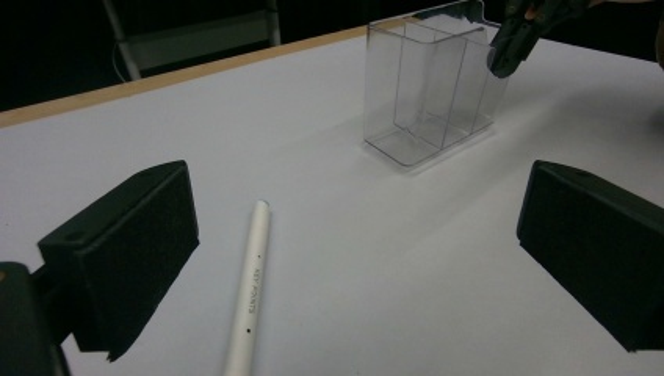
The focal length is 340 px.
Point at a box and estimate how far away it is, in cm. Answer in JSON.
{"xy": [426, 94], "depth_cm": 24.5}
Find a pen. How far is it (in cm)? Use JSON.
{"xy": [252, 289], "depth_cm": 19.7}
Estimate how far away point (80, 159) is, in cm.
31.6
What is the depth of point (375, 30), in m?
0.250
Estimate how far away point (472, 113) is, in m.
0.296
